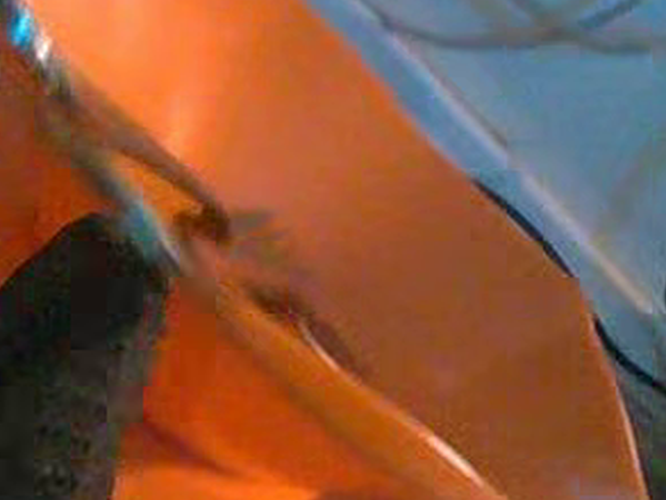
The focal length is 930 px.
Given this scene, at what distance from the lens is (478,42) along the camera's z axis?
0.515 m

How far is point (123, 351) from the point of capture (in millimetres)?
82

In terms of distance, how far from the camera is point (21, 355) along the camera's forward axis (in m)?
0.074

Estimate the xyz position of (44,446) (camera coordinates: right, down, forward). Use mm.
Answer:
(-21, 15, 70)

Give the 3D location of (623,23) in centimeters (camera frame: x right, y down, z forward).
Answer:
(16.2, -12.6, 50.0)

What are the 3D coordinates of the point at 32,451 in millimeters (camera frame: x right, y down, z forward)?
(-22, 15, 69)

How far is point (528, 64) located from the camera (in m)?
0.518

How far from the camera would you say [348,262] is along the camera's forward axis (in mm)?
275

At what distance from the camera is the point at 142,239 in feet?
0.304

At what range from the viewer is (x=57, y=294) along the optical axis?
0.081 metres

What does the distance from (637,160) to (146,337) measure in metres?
0.489

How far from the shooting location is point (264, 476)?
18.7 cm

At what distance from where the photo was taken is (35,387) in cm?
7.2
